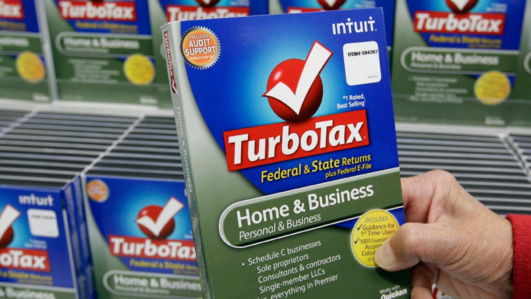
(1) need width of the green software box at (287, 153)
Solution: 5.4 inches
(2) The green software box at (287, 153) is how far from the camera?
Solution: 17.5 inches
